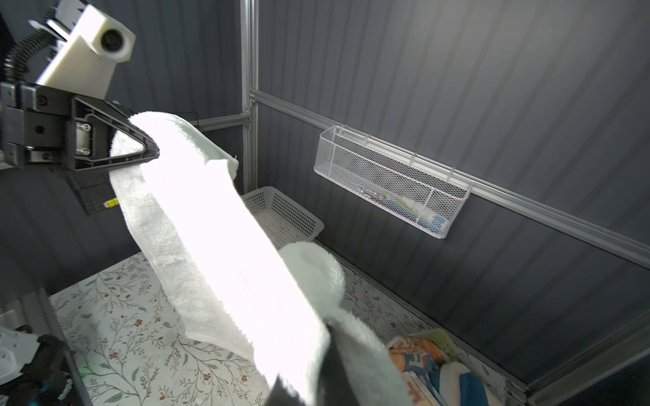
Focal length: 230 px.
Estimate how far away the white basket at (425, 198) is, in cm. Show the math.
Physical span ≈ 38.1 cm
Edge pixels: (320, 137), (458, 211)
Span in pixels = √((458 - 320)² + (211 - 137)²) = 157 px
Distance from the camera = focal length · physical span / span in pixels = 230 · 38.1 / 157 = 55.8 cm
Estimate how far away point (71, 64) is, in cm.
20.5
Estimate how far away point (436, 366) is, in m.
0.568
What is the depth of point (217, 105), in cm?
85.4
